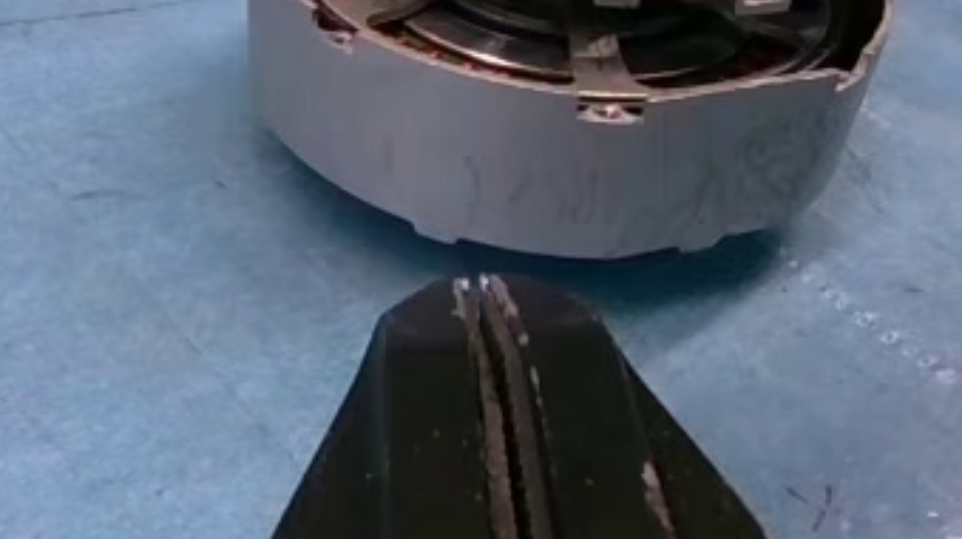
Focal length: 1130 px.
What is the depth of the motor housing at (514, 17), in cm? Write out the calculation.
Real size ≈ 8.3 cm
Endpoints: (248, 17), (889, 17)
Apparent size = 889 − 248 = 641 px
Distance from the camera = focal length × real size / apparent size = 1130 × 8.3 / 641 = 14.6 cm
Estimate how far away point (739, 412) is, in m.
0.136
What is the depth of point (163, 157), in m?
0.168
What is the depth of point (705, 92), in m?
0.137
